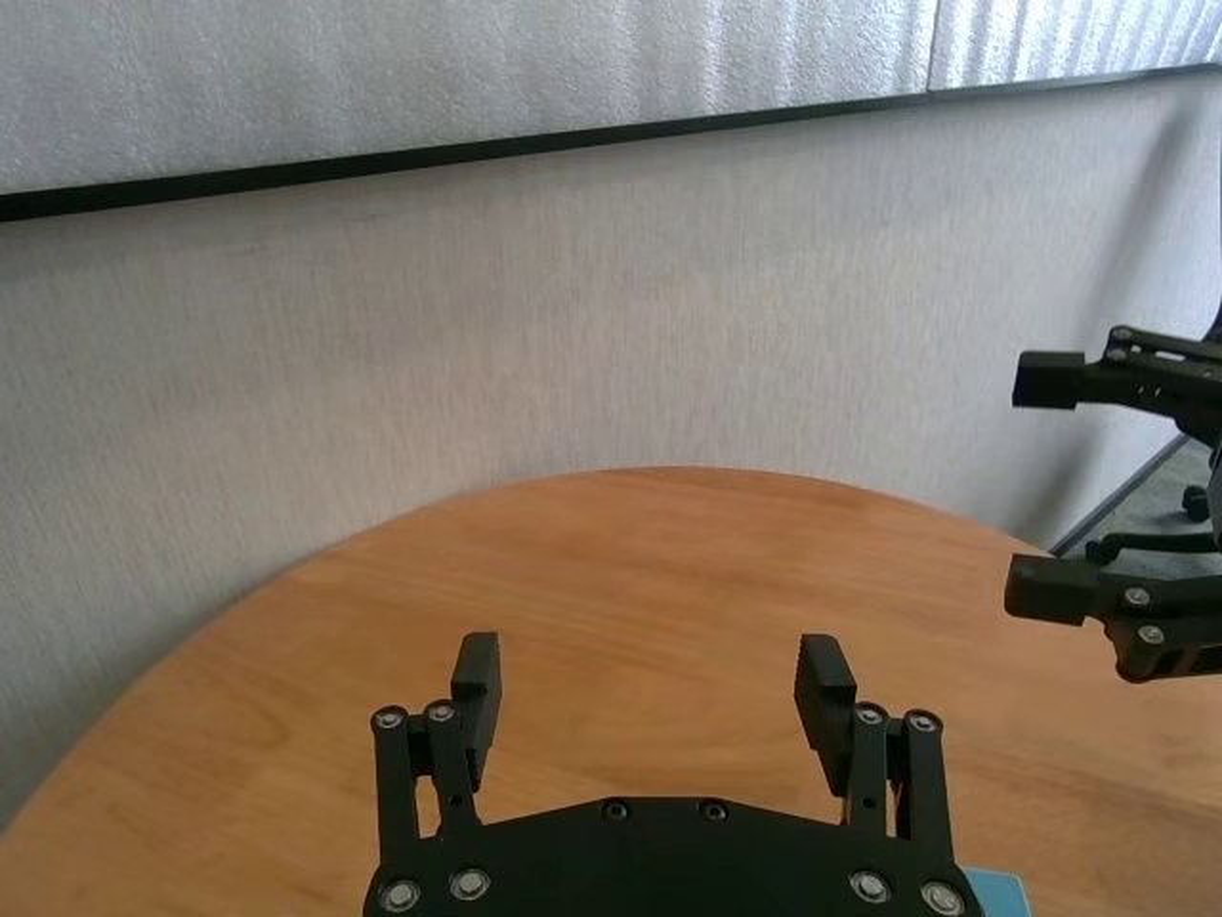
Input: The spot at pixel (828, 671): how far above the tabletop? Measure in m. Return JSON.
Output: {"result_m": 0.176}
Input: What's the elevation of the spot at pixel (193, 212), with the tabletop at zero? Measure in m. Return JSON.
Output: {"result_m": 0.228}
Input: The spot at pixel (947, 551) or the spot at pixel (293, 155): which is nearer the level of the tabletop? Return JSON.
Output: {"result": "spot at pixel (947, 551)"}
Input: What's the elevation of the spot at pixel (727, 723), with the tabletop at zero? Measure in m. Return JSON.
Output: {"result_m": 0.000}
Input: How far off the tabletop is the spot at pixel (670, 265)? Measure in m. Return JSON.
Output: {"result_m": 0.129}
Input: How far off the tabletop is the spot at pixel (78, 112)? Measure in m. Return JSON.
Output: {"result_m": 0.281}
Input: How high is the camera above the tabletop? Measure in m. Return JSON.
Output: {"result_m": 0.289}
